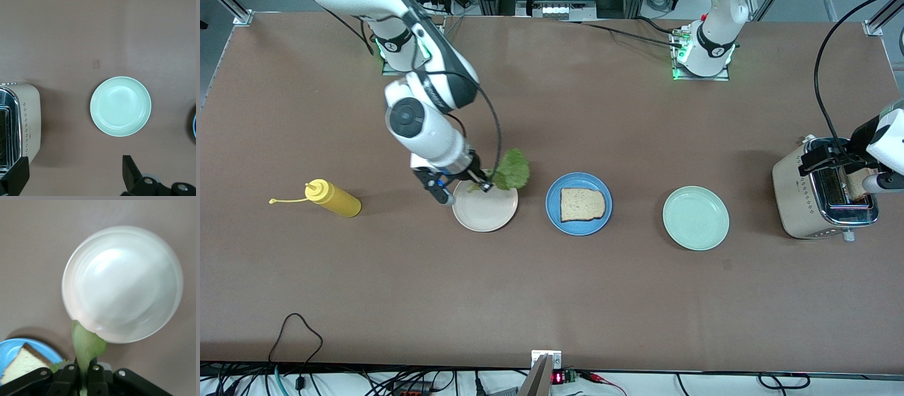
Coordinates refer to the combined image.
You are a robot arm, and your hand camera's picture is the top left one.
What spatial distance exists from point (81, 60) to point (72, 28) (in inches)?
4.08

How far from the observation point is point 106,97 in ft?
1.726

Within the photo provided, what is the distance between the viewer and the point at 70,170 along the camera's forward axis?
0.555m

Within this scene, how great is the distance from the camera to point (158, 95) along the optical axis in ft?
1.799

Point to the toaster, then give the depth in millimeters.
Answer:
(28,118), 390 millimeters

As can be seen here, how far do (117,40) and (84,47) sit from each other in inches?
4.33

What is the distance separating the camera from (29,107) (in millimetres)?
401

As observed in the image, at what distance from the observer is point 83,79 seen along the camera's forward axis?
0.521m

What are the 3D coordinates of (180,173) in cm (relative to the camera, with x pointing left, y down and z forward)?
(-29.6, 27.5, 58.9)

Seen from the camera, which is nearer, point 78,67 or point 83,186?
point 78,67

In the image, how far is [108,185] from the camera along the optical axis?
22.55 inches

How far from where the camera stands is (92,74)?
522 mm

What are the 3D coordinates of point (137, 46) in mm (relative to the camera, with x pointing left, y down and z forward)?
(-128, -167, 524)

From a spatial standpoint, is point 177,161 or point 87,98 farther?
point 177,161

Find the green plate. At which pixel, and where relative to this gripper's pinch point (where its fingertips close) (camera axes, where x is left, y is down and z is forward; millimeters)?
(120, 106), offset (-97, -36, 373)

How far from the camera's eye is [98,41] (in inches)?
20.12

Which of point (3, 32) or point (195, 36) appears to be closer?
point (3, 32)

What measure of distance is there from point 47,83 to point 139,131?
1.154ft

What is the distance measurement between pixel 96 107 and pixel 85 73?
0.116 m
